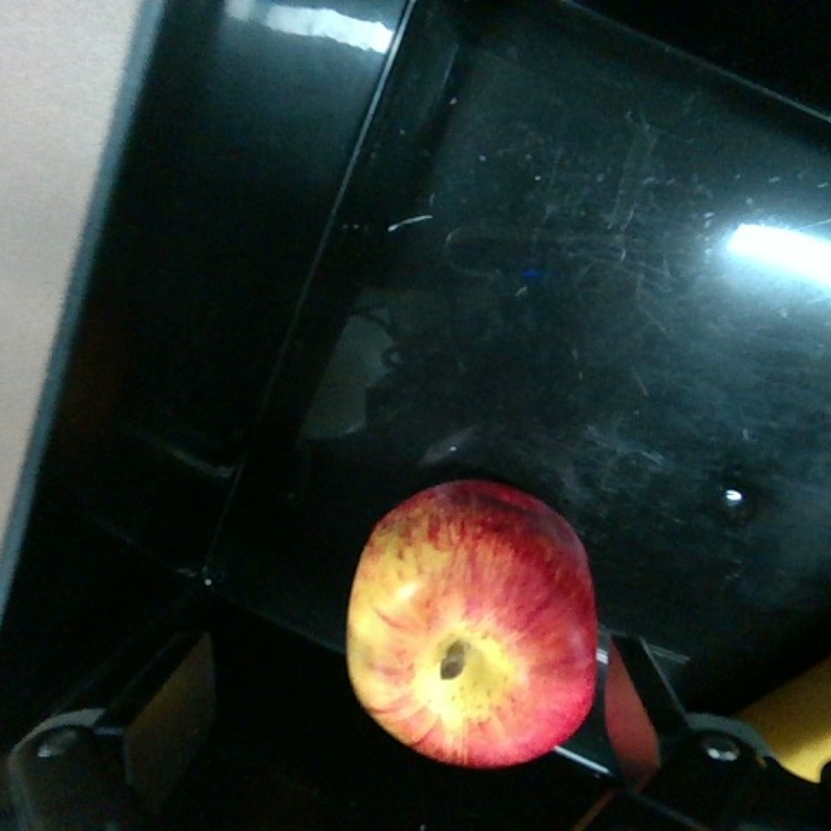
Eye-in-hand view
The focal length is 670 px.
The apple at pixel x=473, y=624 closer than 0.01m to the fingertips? no
